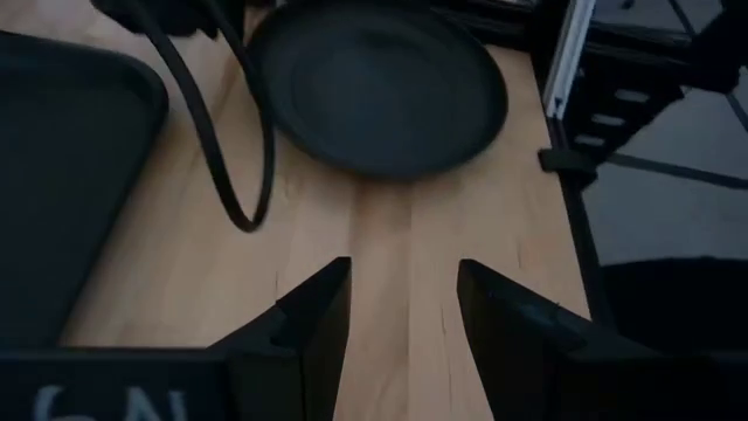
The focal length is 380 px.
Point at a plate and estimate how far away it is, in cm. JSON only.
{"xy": [374, 87], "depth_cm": 38.0}
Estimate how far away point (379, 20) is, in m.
0.418
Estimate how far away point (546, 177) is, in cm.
37.2
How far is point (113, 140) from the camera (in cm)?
30.1
